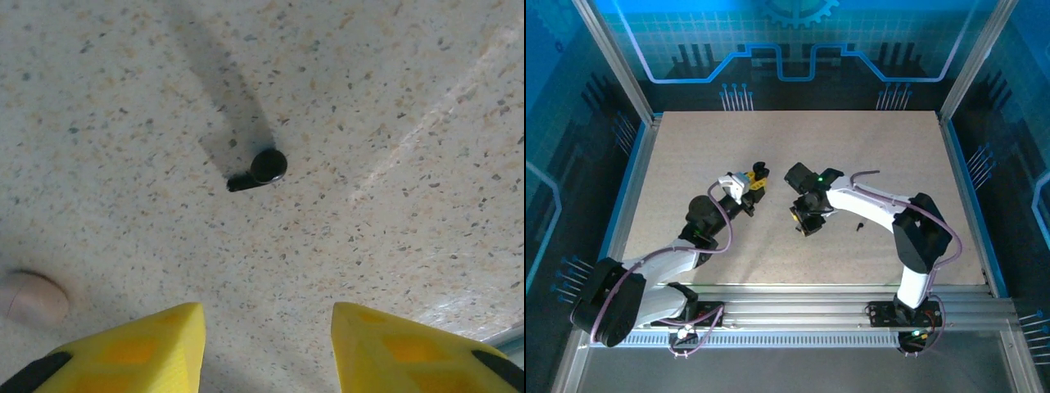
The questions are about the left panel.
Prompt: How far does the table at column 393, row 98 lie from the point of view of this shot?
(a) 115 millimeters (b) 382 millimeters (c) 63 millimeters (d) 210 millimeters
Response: (a)

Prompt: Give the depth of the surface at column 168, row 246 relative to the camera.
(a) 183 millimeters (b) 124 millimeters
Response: (a)

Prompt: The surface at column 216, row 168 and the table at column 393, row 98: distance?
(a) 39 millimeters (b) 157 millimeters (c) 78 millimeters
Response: (c)

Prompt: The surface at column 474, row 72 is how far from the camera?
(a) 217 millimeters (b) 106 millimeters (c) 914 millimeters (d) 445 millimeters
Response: (b)

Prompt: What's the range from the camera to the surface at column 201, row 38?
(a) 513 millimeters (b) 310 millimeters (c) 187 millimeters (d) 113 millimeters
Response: (d)

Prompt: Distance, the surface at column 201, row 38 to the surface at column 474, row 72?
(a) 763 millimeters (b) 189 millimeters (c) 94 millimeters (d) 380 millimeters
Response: (c)

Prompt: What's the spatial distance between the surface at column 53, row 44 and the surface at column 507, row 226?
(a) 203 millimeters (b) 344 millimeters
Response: (a)

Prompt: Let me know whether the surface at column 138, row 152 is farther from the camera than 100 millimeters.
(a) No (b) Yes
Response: (b)

